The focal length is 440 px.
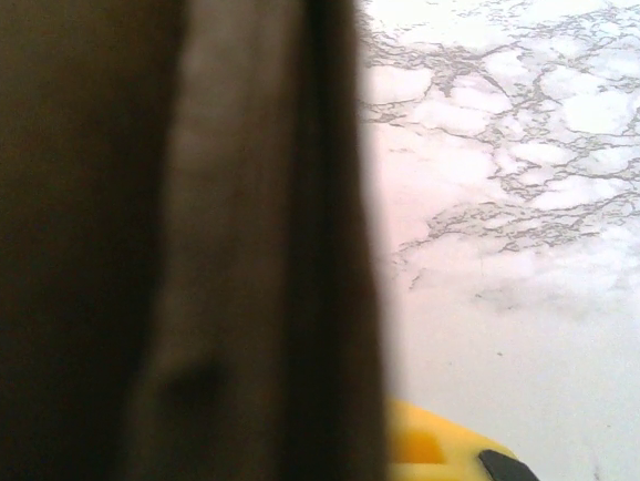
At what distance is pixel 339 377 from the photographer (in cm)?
16.6

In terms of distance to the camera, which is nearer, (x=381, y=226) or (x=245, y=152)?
(x=381, y=226)

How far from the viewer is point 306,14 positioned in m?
0.24

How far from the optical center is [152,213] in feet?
0.65

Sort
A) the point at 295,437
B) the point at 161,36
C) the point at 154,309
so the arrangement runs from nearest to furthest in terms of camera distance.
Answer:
the point at 295,437
the point at 154,309
the point at 161,36

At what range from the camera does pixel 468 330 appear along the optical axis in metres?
0.16

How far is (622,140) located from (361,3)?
0.477 ft

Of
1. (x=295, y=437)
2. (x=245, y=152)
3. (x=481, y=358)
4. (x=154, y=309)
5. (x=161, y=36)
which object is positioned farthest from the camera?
(x=161, y=36)

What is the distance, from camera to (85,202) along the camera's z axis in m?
0.20

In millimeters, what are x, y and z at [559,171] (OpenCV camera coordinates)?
(103, -30, 185)

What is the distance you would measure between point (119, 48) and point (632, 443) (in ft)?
0.94

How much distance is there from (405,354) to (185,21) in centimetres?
20.7

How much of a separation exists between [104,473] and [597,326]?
0.19 meters

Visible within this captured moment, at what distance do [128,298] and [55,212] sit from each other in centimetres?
5.7

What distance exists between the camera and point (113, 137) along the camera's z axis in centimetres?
21.3

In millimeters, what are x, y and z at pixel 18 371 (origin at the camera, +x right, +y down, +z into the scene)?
(-117, 51, 169)

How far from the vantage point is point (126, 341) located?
0.17 m

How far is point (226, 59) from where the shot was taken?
229 mm

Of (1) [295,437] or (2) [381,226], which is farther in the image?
(2) [381,226]

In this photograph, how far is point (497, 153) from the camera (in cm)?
19.1

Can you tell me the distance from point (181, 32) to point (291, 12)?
2.41 inches

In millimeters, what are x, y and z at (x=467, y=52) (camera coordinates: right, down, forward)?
(73, -93, 214)

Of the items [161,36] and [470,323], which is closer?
[470,323]
